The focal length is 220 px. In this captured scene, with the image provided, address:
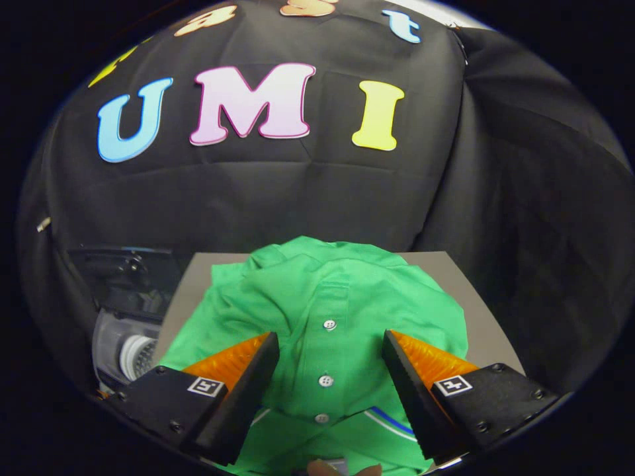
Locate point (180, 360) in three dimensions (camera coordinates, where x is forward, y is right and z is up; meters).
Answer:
(0.113, -0.107, -0.104)

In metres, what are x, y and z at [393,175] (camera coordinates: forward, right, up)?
(0.707, 0.267, 0.258)

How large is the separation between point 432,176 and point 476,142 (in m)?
0.245

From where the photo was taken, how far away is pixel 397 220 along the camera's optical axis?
82.5 cm

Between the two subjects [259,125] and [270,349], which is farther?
[259,125]

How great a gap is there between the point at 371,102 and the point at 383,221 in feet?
1.693

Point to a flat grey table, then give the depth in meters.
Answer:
[487, 330], 0.157 meters

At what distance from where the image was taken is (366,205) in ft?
2.523

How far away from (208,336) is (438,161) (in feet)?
2.847

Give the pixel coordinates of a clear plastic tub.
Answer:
(123, 330)

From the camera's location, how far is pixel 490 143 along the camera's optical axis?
18.82 inches

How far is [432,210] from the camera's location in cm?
78.2

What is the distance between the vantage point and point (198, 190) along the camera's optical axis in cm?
58.5

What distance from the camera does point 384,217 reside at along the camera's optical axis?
809 millimetres

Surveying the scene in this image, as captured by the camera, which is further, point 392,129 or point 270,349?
point 392,129

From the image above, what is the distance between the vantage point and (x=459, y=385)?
5.3cm

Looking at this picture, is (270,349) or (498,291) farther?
(498,291)

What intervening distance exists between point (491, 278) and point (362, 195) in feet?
1.921

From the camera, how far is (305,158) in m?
0.628
